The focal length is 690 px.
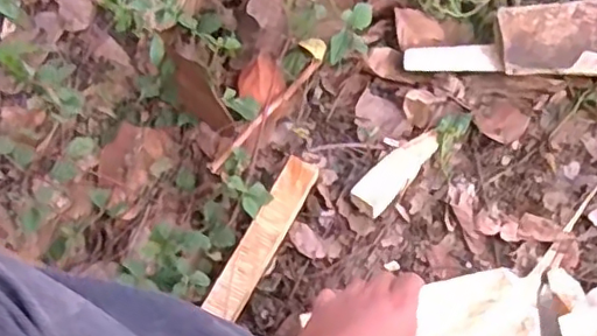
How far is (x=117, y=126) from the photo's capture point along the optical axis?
786 mm

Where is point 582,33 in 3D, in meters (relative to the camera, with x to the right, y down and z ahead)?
(0.312, -0.148, 0.743)

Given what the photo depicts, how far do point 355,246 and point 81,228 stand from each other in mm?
288

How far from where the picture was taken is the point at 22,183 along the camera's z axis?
0.762m

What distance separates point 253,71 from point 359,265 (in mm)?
249

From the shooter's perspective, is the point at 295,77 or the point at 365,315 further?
the point at 295,77

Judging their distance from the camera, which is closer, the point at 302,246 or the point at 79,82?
the point at 302,246

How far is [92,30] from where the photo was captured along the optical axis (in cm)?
83.9

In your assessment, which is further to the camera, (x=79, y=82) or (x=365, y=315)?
(x=79, y=82)

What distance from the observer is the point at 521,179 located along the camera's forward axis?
738 millimetres

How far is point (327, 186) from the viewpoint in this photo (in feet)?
2.445

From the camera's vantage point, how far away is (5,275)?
40.7 cm

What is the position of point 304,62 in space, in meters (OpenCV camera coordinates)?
(0.009, -0.118, 0.788)

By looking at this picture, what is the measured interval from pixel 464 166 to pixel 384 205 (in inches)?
3.99

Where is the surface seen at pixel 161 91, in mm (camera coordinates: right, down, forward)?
(-147, -82, 770)

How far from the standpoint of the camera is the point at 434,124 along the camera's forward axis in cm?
76.1

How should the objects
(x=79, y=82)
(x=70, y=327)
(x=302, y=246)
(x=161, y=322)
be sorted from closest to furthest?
(x=70, y=327), (x=161, y=322), (x=302, y=246), (x=79, y=82)

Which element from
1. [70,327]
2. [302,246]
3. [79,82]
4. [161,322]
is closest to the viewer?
[70,327]

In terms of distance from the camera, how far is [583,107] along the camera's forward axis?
29.46 inches

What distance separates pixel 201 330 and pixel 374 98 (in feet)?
1.216

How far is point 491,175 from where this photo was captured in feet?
2.439

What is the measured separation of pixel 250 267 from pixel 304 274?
0.204 feet

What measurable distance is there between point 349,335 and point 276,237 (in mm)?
228
